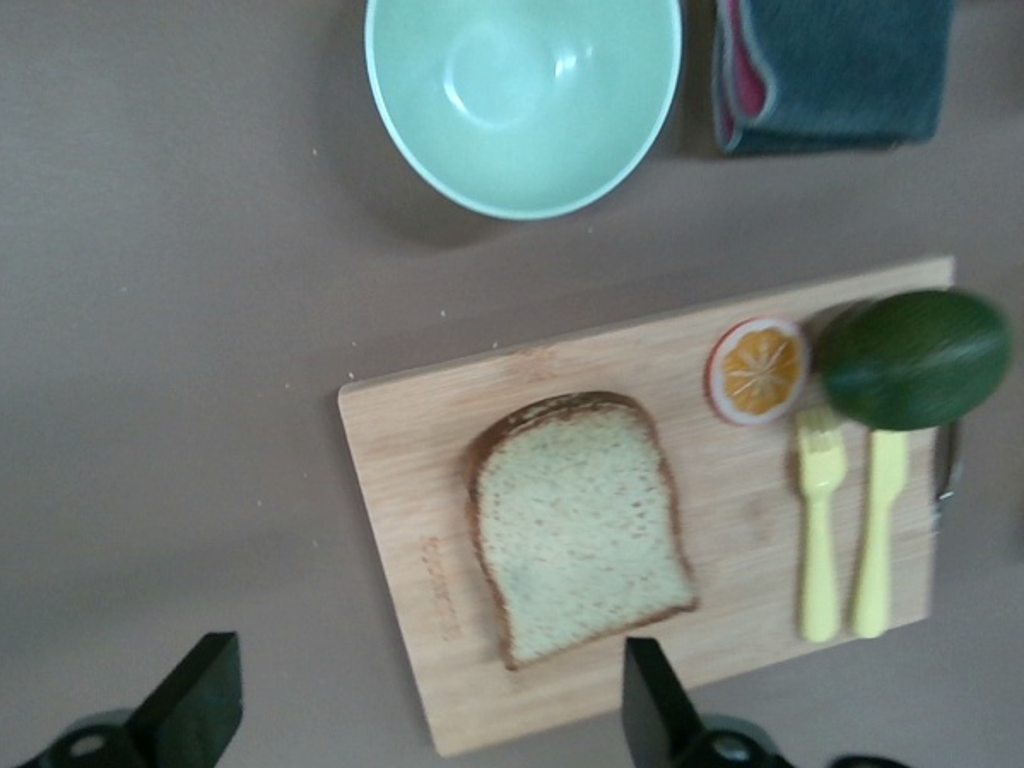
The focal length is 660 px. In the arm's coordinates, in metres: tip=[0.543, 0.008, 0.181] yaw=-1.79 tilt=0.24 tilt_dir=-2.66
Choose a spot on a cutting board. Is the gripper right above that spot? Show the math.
Cutting board: pixel (411, 423)
Spot straight below the gripper: (400, 433)
Gap right in the picture ≈ 0.005 m
Gap up in the picture ≈ 0.005 m
Picture right, in the arm's axes = (cos(yaw), sin(yaw)) = (cos(-1.79), sin(-1.79)) = (-0.217, -0.976)
Picture up, in the arm's axes = (-sin(yaw), cos(yaw)) = (0.976, -0.217)
Move = gap right * picture right + gap up * picture up = 0.005 * (-0.217, -0.976) + 0.005 * (0.976, -0.217) = (0.004, -0.006) m
Goal = tip + move = (0.543, 0.008) + (0.004, -0.006) = (0.547, 0.002) m
Distance to move = sqrt(0.004^2 + (-0.006)^2) = 0.007 m
Lined up (within 0.02 m)? 0.007 < 0.02, so yes
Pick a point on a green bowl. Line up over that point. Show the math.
Green bowl: pixel (523, 106)
Spot straight below the gripper: (400, 433)
Gap right in the picture ≈ 0.061 m
Gap up in the picture ≈ 0.149 m
Picture right, in the arm's axes = (cos(yaw), sin(yaw)) = (cos(-1.79), sin(-1.79)) = (-0.217, -0.976)
Picture up, in the arm's axes = (-sin(yaw), cos(yaw)) = (0.976, -0.217)
Move = gap right * picture right + gap up * picture up = 0.061 * (-0.217, -0.976) + 0.149 * (0.976, -0.217) = (0.132, -0.092) m
Goal = tip + move = (0.543, 0.008) + (0.132, -0.092) = (0.675, -0.084) m
Distance to move = sqrt(0.132^2 + (-0.092)^2) = 0.161 m
Lined up before moving (within 0.02 m)? 0.161 >= 0.02, so no
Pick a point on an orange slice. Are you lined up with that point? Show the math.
Orange slice: pixel (759, 363)
Spot straight below the gripper: (400, 433)
Gap right in the picture ≈ 0.187 m
Gap up in the picture ≈ 0.027 m
Picture right, in the arm's axes = (cos(yaw), sin(yaw)) = (cos(-1.79), sin(-1.79)) = (-0.217, -0.976)
Picture up, in the arm's axes = (-sin(yaw), cos(yaw)) = (0.976, -0.217)
Move = gap right * picture right + gap up * picture up = 0.187 * (-0.217, -0.976) + 0.027 * (0.976, -0.217) = (-0.014, -0.188) m
Goal = tip + move = (0.543, 0.008) + (-0.014, -0.188) = (0.529, -0.180) m
Distance to move = sqrt((-0.014)^2 + (-0.188)^2) = 0.189 m
Lined up (within 0.02 m)? 0.189 >= 0.02, so no
